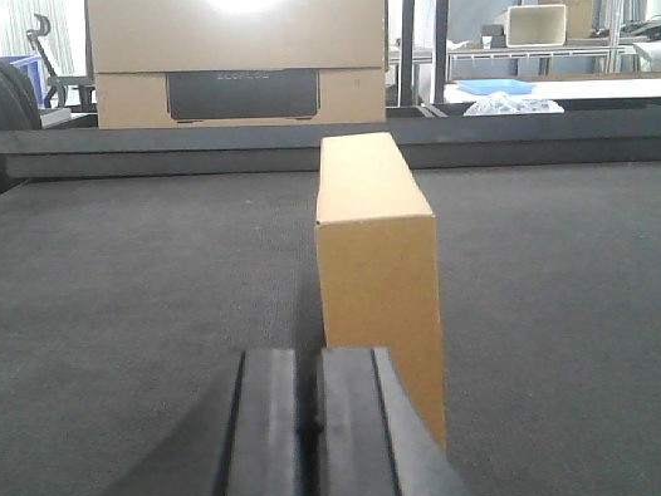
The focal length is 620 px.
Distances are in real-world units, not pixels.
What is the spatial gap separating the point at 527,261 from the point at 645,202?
28.2 cm

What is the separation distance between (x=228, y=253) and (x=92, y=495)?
0.362 meters

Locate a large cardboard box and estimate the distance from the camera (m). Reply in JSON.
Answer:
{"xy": [238, 54], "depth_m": 0.979}

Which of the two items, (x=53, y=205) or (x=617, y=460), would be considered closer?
(x=617, y=460)

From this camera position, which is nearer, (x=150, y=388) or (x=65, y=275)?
(x=150, y=388)

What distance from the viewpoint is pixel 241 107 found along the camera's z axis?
1009mm

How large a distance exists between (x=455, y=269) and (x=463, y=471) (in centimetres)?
29.6

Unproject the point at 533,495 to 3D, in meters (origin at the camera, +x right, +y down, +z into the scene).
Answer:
(0.103, 0.126, 0.336)

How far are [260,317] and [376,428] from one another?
0.444 m

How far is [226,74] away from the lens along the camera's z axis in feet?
3.248

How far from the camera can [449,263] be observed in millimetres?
641

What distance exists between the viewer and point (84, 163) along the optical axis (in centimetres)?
99.6

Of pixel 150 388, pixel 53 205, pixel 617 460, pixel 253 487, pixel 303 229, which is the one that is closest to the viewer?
pixel 253 487

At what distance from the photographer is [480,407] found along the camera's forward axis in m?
0.407

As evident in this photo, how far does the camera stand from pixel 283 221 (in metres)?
0.773

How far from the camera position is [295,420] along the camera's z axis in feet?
0.305

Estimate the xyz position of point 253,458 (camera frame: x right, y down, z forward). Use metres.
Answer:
(-0.011, 0.029, 0.086)

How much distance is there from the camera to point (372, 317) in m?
0.286
